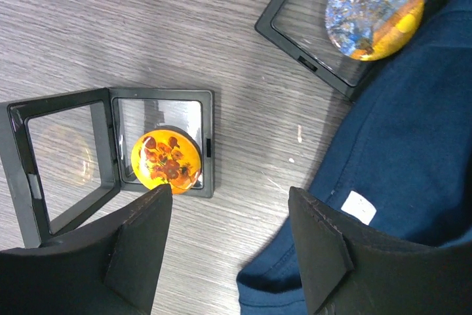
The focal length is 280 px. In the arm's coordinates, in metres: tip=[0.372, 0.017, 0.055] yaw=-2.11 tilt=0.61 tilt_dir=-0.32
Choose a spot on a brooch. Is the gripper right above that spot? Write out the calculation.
Brooch: pixel (166, 161)
Where the gripper would land: (237, 170)
Offset right in the picture ≈ -0.042 m
Offset up in the picture ≈ 0.008 m
Picture right, in the arm's axes = (cos(yaw), sin(yaw)) = (cos(-2.11), sin(-2.11)) = (-0.513, -0.858)
Picture up, in the arm's axes = (-sin(yaw), cos(yaw)) = (0.858, -0.513)
Move = offset right × picture right + offset up × picture up = -0.042 × (-0.513, -0.858) + 0.008 × (0.858, -0.513) = (0.028, 0.032) m
New position = tip + move = (0.372, 0.017) + (0.028, 0.032) = (0.400, 0.049) m
Distance to move = √(0.028² + 0.032²) = 0.043 m
Lined up (within 0.02 m)? 0.043 ≥ 0.02, so no
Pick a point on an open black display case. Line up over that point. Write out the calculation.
Open black display case: pixel (208, 147)
Where the gripper would land: (237, 170)
Offset right in the picture ≈ -0.017 m
Offset up in the picture ≈ 0.015 m
Picture right, in the arm's axes = (cos(yaw), sin(yaw)) = (cos(-2.11), sin(-2.11)) = (-0.513, -0.858)
Picture up, in the arm's axes = (-sin(yaw), cos(yaw)) = (0.858, -0.513)
Move = offset right × picture right + offset up × picture up = -0.017 × (-0.513, -0.858) + 0.015 × (0.858, -0.513) = (0.022, 0.007) m
New position = tip + move = (0.372, 0.017) + (0.022, 0.007) = (0.394, 0.024) m
Distance to move = √(0.022² + 0.007²) = 0.023 m
Lined up to begin with (within 0.02 m)? 0.023 ≥ 0.02, so no
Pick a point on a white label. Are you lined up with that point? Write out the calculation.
White label: pixel (358, 207)
Where the gripper would land: (237, 170)
Offset right in the picture ≈ 0.076 m
Offset up in the picture ≈ -0.018 m
Picture right, in the arm's axes = (cos(yaw), sin(yaw)) = (cos(-2.11), sin(-2.11)) = (-0.513, -0.858)
Picture up, in the arm's axes = (-sin(yaw), cos(yaw)) = (0.858, -0.513)
Move = offset right × picture right + offset up × picture up = 0.076 × (-0.513, -0.858) + (-0.018) × (0.858, -0.513) = (-0.054, -0.056) m
New position = tip + move = (0.372, 0.017) + (-0.054, -0.056) = (0.318, -0.039) m
Distance to move = √((-0.054)² + (-0.056)²) = 0.078 m
Lined up (within 0.02 m)? 0.078 ≥ 0.02, so no
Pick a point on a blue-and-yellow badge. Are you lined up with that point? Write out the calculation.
Blue-and-yellow badge: pixel (375, 26)
Where the gripper would land: (237, 170)
Offset right in the picture ≈ 0.069 m
Offset up in the picture ≈ 0.082 m
Picture right, in the arm's axes = (cos(yaw), sin(yaw)) = (cos(-2.11), sin(-2.11)) = (-0.513, -0.858)
Picture up, in the arm's axes = (-sin(yaw), cos(yaw)) = (0.858, -0.513)
Move = offset right × picture right + offset up × picture up = 0.069 × (-0.513, -0.858) + 0.082 × (0.858, -0.513) = (0.035, -0.101) m
New position = tip + move = (0.372, 0.017) + (0.035, -0.101) = (0.407, -0.084) m
Distance to move = √(0.035² + (-0.101)²) = 0.107 m
Lined up (within 0.02 m)? 0.107 ≥ 0.02, so no
